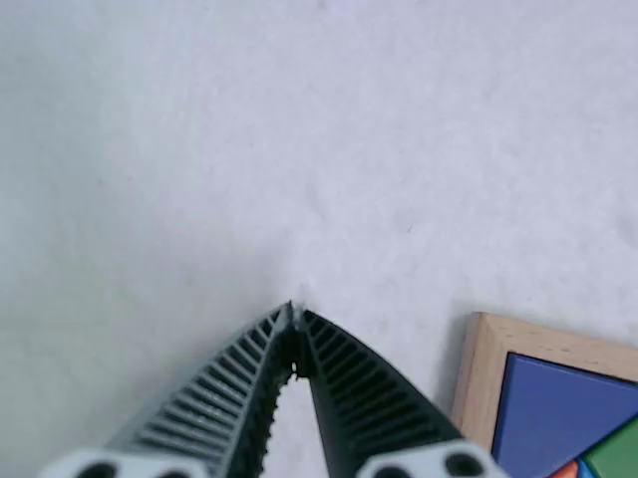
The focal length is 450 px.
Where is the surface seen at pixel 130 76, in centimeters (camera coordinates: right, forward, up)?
(-5.4, 13.8, 4.8)

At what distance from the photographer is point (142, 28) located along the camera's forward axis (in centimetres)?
14.1

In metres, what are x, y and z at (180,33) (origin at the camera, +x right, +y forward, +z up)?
(-0.040, 0.141, 0.062)

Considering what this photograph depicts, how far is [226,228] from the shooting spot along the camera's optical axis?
133 mm

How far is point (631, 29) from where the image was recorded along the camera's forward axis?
0.152 metres

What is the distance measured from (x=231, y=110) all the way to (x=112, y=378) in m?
0.084

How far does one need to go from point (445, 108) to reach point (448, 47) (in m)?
0.021

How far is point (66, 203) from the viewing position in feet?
0.430

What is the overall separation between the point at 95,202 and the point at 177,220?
0.024 m

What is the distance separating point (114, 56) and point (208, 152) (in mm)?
42

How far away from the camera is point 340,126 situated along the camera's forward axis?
0.140m

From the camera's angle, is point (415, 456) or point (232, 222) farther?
point (232, 222)

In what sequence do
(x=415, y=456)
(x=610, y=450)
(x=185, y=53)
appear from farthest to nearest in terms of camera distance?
(x=185, y=53), (x=610, y=450), (x=415, y=456)

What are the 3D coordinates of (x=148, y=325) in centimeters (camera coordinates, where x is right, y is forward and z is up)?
(-4.5, 12.7, -2.6)

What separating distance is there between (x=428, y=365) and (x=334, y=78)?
0.091m

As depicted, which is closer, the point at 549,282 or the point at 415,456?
the point at 415,456

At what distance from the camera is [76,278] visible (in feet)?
0.421

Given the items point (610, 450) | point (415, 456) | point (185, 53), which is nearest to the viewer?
point (415, 456)

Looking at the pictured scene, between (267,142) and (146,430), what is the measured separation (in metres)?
0.085

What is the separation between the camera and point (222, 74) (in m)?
0.140

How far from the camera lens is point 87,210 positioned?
0.430 ft

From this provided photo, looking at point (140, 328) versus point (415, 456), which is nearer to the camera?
point (415, 456)

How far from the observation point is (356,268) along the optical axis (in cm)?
13.3
